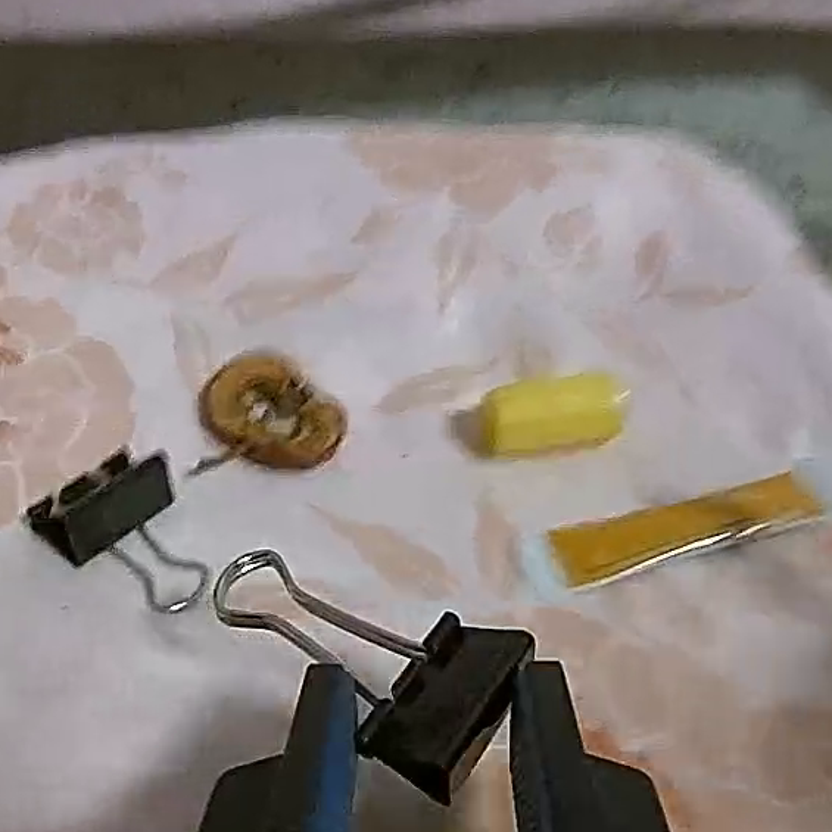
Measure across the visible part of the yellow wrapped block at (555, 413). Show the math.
Actual size ≈ 3.4 cm
Endpoints: (477, 423), (626, 405)
Apparent size = √((626 - 477)² + (423 - 405)²) = 150 px
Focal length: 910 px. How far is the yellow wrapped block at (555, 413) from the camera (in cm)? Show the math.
Depth = focal length · actual size / apparent size = 910 · 3.4 / 150 = 20.6 cm
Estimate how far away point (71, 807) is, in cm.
11.4
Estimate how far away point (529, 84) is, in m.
1.083
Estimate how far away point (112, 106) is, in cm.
100.1
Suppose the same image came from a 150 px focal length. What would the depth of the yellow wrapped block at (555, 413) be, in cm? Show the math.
Depth = focal length · actual size / apparent size = 150 · 3.4 / 150 = 3.4 cm
